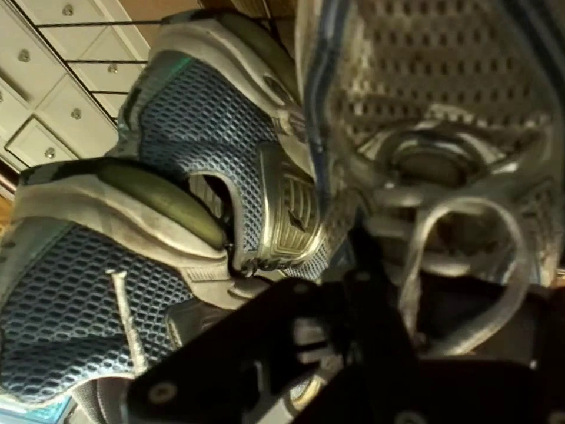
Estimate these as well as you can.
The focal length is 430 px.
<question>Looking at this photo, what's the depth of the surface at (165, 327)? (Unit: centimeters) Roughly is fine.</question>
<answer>19 centimeters</answer>
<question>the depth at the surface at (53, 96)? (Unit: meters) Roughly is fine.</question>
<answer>1.58 meters</answer>
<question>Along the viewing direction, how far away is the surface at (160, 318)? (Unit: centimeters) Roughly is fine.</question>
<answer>19 centimeters</answer>
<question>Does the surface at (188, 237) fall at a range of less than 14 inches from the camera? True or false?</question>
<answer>true</answer>
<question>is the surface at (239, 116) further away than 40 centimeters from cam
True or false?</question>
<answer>false</answer>
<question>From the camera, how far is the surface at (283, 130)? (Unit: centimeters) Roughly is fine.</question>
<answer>25 centimeters</answer>
